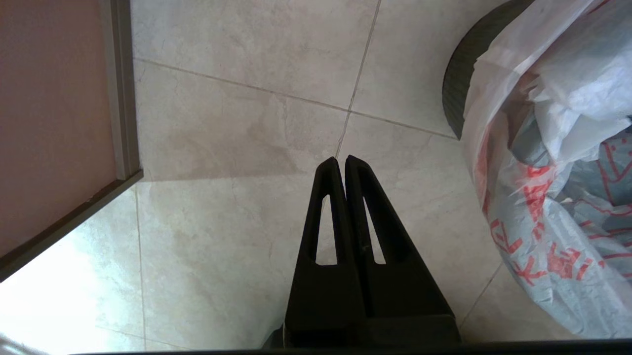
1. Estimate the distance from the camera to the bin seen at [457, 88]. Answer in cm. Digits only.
35
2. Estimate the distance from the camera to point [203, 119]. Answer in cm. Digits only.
47
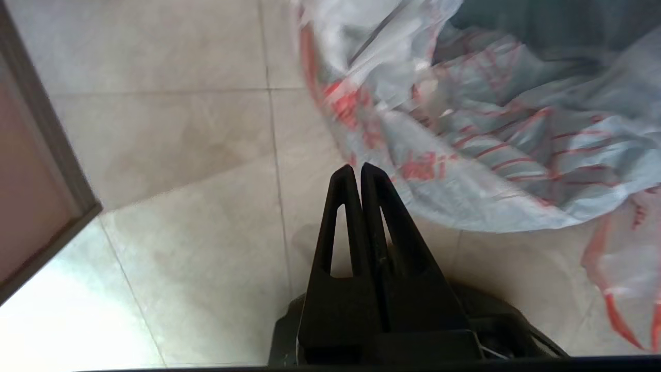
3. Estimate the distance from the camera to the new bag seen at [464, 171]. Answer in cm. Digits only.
23
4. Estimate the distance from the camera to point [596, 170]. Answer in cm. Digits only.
22
